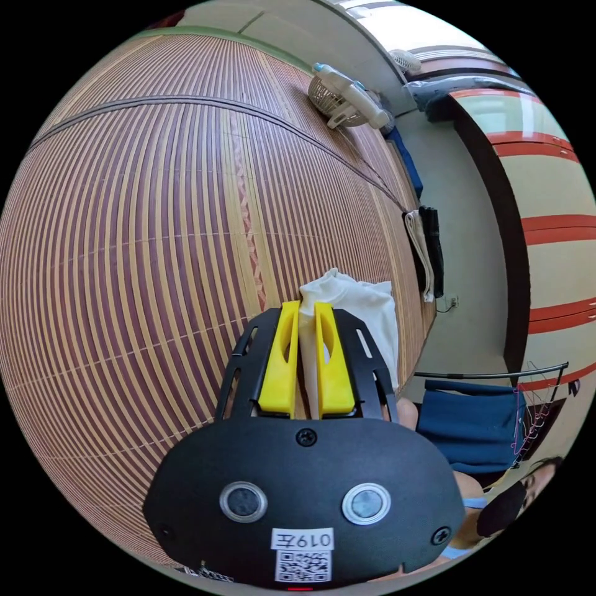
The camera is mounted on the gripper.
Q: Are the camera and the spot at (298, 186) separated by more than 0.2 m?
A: Yes
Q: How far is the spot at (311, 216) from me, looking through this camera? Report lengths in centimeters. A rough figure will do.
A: 41 cm
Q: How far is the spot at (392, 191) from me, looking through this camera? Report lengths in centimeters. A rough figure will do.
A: 110 cm
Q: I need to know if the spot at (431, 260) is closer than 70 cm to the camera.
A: No
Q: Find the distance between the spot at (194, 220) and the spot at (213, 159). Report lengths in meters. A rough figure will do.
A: 0.15 m
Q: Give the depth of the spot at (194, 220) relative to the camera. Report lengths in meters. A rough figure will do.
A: 0.23 m
